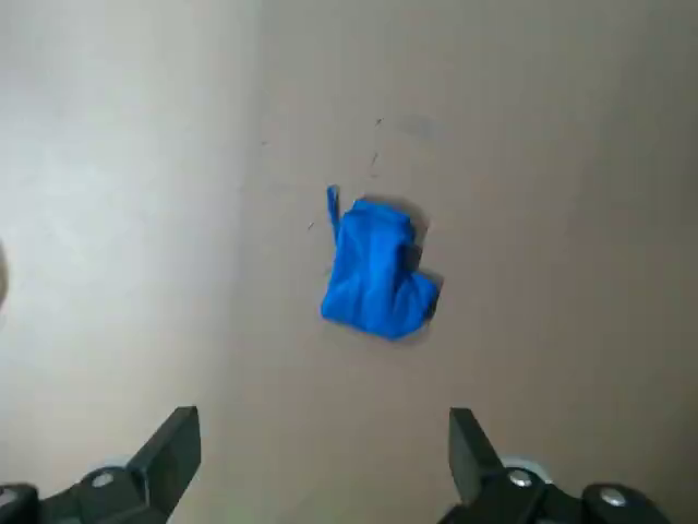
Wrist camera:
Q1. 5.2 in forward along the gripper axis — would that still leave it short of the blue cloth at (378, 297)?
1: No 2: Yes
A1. 2

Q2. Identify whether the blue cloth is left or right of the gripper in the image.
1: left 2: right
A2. 2

